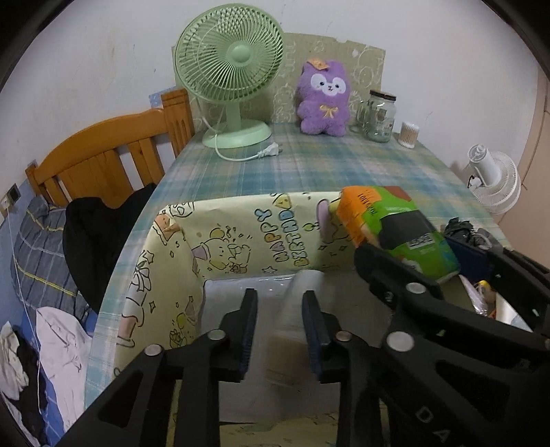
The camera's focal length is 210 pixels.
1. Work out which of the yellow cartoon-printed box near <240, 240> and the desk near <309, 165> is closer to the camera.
the yellow cartoon-printed box
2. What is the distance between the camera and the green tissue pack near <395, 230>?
~3.7 inches
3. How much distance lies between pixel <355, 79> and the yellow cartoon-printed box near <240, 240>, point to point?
~23.4 inches
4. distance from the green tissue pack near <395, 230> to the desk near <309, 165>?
~12.1 inches
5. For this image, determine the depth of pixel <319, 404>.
~4.9 inches
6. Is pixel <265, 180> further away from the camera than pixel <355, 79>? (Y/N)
N
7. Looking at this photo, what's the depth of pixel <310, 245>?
~6.7 inches
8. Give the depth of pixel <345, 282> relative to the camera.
~7.7 inches
